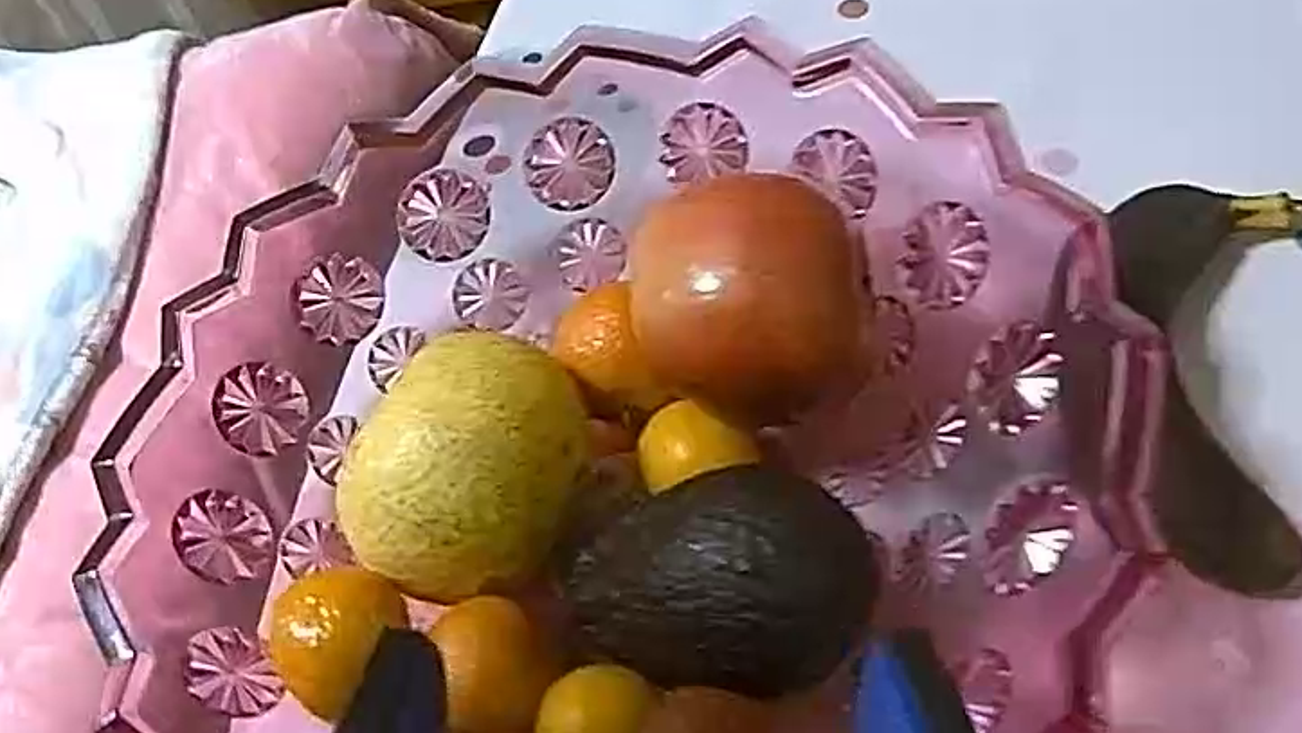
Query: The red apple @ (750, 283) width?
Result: 5.9 cm
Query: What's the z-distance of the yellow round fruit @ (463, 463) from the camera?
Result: 26.5 cm
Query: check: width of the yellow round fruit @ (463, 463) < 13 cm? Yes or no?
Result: Yes
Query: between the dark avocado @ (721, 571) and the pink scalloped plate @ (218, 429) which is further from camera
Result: The pink scalloped plate
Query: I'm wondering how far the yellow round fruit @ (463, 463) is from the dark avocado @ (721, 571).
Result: 7.0 cm
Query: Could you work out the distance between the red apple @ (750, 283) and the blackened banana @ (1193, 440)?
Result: 12.5 cm
